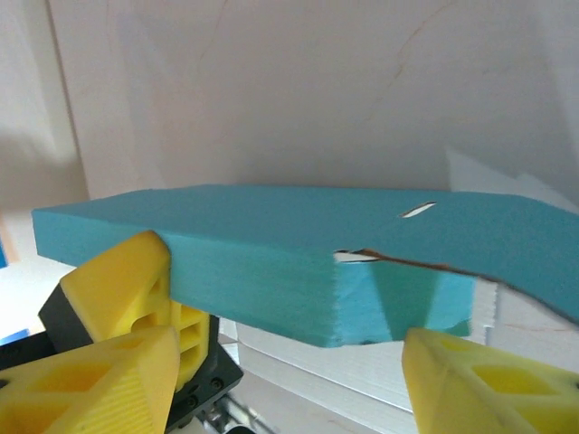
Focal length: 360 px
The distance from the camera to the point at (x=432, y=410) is 3.1 in.
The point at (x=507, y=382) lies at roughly 2.8 in from the camera.
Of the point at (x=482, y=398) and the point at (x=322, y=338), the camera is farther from the point at (x=322, y=338).
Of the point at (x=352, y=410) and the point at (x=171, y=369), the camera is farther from the point at (x=352, y=410).
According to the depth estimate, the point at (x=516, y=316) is 7.3 in from the camera.
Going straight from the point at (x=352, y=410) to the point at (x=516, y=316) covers 6.4 in.
